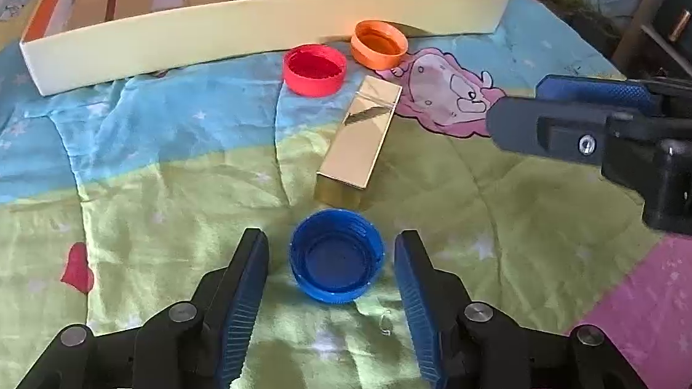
Q: What depth direction, closer to the camera or farther from it, takes the red cap at (314, 70) to the blue cap at (338, 264)?
A: Closer
Q: From the tray at (250, 40), is the gold box at (358, 151) down or up in the frame?
A: Down
Q: Using the wrist camera's axes, express the position of the red cap at (314, 70) relative to the orange cup-shaped cap at (379, 45) as left/right, up/down and forward/back distances.
A: Left: 35 millimetres; down: 18 millimetres; back: 18 millimetres
Q: The direction from the orange cup-shaped cap at (379, 45) to the blue cap at (338, 264) in the image: down or up?
A: Down
Q: The gold box at (358, 151) is where the tray at (250, 40) has to end up. Which way does it move, left or right?
A: Right
Q: Is the blue cap at (338, 264) too wide to go between the gripper's fingers at their full opening of 20 millimetres? Answer yes or no.
A: Yes
